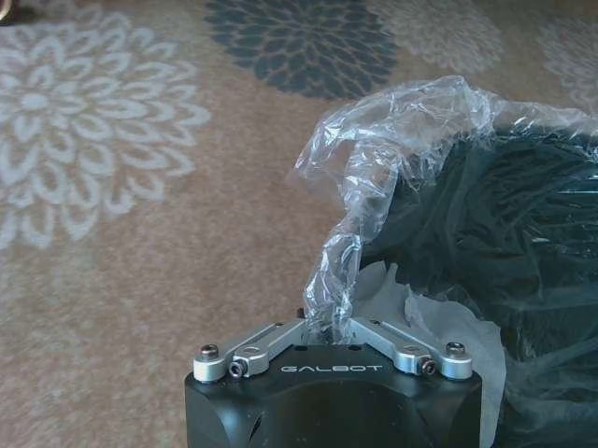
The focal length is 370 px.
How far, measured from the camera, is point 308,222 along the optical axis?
0.513 m

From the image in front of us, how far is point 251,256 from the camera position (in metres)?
0.470

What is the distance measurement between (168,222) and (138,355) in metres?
0.161

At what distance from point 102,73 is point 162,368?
43.8 cm

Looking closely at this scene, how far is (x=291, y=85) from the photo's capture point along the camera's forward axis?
24.75 inches

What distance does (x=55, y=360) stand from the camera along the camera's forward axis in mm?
368

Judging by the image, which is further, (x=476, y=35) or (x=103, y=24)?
(x=476, y=35)

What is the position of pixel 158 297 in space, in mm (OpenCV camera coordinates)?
(-163, 78, 420)

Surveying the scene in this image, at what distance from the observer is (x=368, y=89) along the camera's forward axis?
2.211ft

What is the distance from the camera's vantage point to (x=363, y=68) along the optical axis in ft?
2.282

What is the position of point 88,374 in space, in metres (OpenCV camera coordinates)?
(-0.215, 0.148, 0.369)

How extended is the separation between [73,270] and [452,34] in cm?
88.0

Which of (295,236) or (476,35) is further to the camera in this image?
(476,35)

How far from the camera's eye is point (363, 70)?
2.275 ft

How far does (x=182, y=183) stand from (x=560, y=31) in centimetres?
106.4

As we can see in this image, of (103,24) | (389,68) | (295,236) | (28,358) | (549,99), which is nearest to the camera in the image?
(28,358)

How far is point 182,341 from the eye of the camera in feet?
1.330
